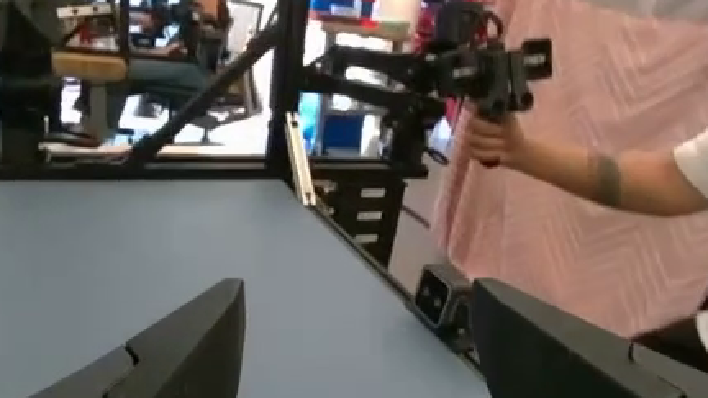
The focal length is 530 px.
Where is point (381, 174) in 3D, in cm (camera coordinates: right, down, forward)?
(4.4, -4.2, 93.3)

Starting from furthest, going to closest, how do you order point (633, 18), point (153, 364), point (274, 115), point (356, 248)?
point (633, 18) → point (274, 115) → point (356, 248) → point (153, 364)

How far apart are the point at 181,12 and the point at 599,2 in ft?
5.804

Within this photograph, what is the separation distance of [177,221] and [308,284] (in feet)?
0.680

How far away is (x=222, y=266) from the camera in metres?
0.555

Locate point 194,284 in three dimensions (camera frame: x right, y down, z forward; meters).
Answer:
(-0.158, 0.084, 0.508)

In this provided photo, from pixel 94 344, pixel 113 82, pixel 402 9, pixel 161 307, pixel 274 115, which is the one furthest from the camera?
pixel 402 9

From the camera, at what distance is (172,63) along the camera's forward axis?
218.3cm

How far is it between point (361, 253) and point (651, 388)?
573 mm

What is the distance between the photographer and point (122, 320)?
433 mm

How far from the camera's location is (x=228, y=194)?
0.759 metres

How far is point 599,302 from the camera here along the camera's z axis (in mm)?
2126

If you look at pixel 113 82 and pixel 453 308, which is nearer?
pixel 453 308

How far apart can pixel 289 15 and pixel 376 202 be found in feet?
1.154

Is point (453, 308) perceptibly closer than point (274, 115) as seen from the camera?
Yes

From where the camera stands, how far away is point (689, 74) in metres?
1.731

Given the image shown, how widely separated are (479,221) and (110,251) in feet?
7.746

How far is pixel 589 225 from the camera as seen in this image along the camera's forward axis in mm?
2161

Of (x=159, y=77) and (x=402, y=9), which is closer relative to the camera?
(x=159, y=77)

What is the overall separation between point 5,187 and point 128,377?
73.7 centimetres

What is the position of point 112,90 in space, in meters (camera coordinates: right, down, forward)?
(-1.016, -0.454, 2.148)

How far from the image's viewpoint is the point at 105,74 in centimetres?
197.9

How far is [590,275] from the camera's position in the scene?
7.078 ft
